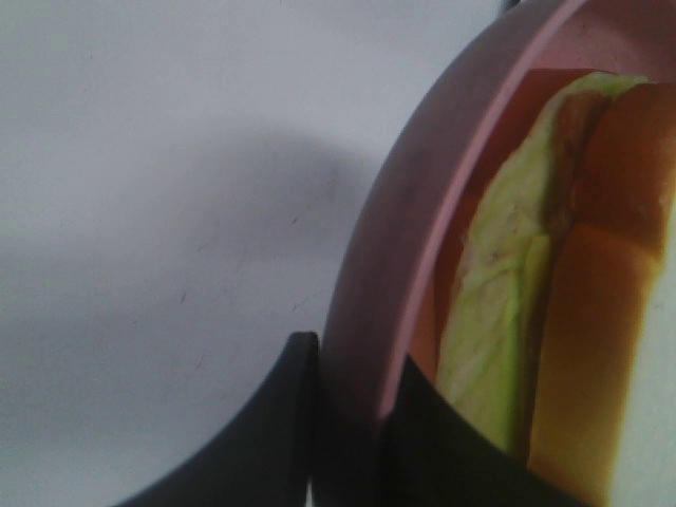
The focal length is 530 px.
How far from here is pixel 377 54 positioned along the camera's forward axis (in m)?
0.346

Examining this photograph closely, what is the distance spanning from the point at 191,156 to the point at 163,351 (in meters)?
0.107

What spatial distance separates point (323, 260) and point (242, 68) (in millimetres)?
135

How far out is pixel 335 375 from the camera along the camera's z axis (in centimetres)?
8.9

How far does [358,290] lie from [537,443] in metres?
0.062

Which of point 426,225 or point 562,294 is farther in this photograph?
point 562,294

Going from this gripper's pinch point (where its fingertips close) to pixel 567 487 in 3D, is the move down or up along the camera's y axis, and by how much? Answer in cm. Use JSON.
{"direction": "down", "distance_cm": 2.3}

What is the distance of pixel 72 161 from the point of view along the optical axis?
23.7cm

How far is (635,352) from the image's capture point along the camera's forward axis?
0.347 ft

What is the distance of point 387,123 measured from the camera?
1.202ft

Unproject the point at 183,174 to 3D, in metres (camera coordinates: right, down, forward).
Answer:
(-0.080, -0.030, 0.273)

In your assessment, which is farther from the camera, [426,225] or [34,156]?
[34,156]

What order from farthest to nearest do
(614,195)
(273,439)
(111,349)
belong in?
(111,349), (614,195), (273,439)

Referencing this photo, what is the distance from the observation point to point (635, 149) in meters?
0.109

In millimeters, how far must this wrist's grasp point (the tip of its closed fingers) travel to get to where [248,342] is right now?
217

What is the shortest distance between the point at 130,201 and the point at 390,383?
0.693 feet

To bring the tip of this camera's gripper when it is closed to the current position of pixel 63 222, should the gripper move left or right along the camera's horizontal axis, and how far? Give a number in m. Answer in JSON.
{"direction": "left", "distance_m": 0.124}

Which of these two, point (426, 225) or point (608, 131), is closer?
point (426, 225)

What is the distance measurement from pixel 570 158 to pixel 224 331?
24.1cm

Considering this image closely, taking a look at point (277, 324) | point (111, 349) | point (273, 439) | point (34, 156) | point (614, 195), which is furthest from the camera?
point (277, 324)

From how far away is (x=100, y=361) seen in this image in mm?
267

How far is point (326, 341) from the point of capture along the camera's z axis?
94 millimetres

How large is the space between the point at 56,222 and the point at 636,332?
230mm

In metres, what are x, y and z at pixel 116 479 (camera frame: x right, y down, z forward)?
(-0.119, 0.133, 0.287)

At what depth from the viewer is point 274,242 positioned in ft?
1.059

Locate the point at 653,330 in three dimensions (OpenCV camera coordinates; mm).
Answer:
(64, 20, 108)

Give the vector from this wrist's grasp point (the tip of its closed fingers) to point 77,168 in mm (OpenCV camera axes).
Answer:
(-117, -60, 119)
